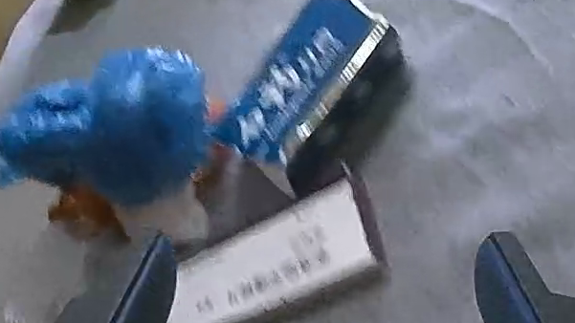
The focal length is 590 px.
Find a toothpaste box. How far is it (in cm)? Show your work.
Pixel: (334, 63)
Opposite edges: (260, 166), (374, 14)
Size in the image = sqrt((374 - 260)^2 + (166 - 14)^2) = 190 px
Physical size ≈ 8.1 cm
Distance from the camera = focal length * physical size / size in the image = 590 * 8.1 / 190 = 25.2 cm
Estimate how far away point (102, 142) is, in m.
0.238
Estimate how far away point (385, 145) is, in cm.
25.7
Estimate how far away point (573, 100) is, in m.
0.214
